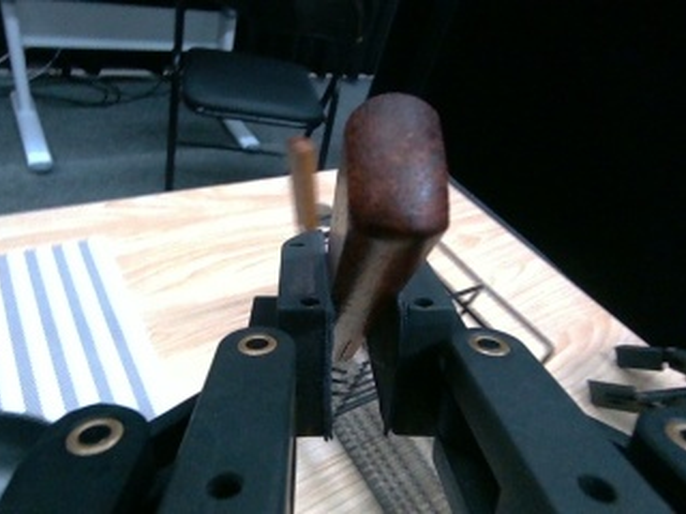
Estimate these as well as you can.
When point column 648, row 405 and the wooden handle @ column 389, row 202 are compared by distance to the camera, the closer is the wooden handle @ column 389, row 202.
Judging by eye, point column 71, row 76 is 1.821m from the camera.
Between point column 91, row 225 and the wooden handle @ column 389, row 202, the distance is 0.460m.
Going straight from point column 301, row 88 to point column 528, row 380 covers 1.322m.
Between point column 620, row 80 and point column 91, row 225, the more distant from the lens is point column 620, row 80.
The camera depth at point column 301, row 88 is 1.288m.
Point column 174, row 67 sits deeper in the scene than point column 528, row 380, by 1.013m.
